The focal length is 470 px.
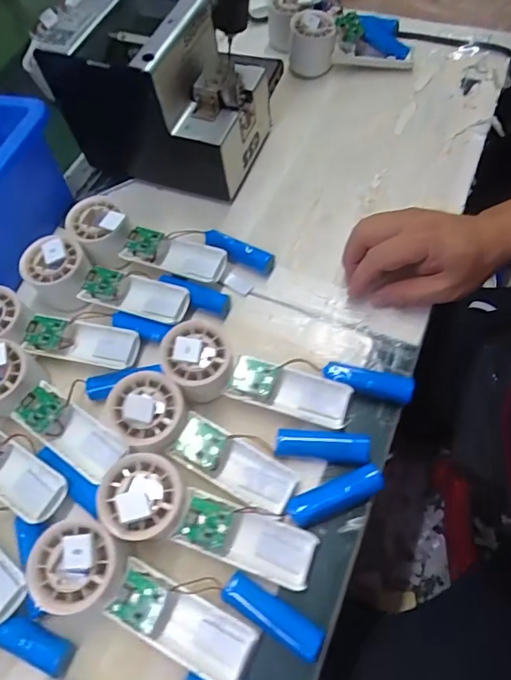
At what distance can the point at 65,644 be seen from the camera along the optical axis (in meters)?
0.335

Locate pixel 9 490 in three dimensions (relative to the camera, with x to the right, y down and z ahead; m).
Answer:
(-0.195, 0.119, 0.379)

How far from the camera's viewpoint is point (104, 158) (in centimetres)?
52.5

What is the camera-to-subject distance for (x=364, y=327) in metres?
0.429

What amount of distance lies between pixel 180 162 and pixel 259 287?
6.26 inches

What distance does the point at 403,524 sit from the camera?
3.218 ft

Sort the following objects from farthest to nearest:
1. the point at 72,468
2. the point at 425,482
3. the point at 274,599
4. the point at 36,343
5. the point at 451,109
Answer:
1. the point at 425,482
2. the point at 451,109
3. the point at 36,343
4. the point at 72,468
5. the point at 274,599

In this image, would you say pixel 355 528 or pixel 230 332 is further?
pixel 230 332

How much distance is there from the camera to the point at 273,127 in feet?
1.765

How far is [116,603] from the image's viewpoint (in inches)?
12.68

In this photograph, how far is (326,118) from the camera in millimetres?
556

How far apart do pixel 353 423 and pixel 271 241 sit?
0.200m

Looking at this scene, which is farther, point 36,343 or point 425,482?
point 425,482

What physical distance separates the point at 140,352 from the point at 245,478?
153 mm

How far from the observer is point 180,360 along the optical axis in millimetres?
372

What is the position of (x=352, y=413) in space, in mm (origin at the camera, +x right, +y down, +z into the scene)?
(82, 63, 400)

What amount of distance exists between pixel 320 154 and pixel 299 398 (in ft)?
0.988

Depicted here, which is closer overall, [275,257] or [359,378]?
[359,378]

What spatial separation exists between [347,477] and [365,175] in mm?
322

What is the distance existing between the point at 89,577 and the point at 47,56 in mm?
442

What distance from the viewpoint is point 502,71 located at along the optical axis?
1.783ft

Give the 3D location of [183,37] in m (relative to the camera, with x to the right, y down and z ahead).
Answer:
(-0.066, -0.276, 0.425)

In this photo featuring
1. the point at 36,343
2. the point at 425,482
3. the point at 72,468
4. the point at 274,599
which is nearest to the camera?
the point at 274,599
